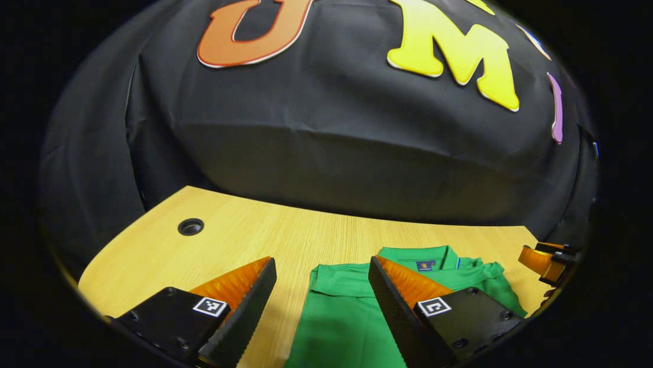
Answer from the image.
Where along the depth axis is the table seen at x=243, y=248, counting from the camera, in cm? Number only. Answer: 25.0
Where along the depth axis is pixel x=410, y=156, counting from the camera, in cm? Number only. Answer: 31.6
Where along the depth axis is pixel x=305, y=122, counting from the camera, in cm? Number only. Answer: 32.1
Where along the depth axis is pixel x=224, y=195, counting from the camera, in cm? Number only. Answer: 37.8
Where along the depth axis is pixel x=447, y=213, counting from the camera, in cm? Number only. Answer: 36.6
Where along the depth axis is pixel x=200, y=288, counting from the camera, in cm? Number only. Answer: 7.8
